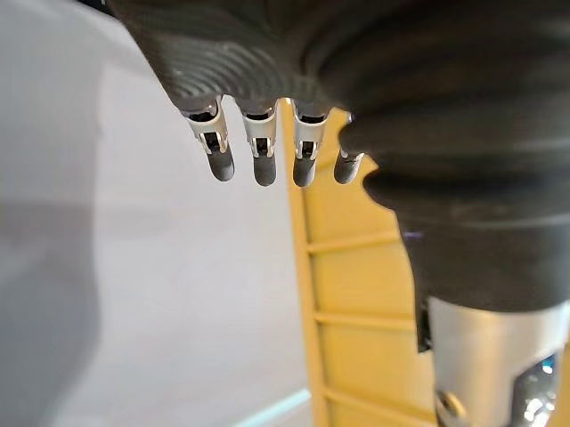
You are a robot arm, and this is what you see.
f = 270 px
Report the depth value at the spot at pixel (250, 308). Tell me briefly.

The camera is 777 millimetres from the spot at pixel (250, 308).

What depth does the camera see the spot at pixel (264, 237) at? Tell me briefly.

837 millimetres.

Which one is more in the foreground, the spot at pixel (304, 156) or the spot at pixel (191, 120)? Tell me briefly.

The spot at pixel (191, 120), by the look of it.

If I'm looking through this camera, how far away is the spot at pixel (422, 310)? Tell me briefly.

61 millimetres or so.

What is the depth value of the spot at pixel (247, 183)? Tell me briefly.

About 821 millimetres.

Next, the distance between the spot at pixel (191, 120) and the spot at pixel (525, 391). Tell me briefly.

approx 141 millimetres

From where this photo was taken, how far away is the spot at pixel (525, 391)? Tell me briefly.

Estimated at 49 millimetres.

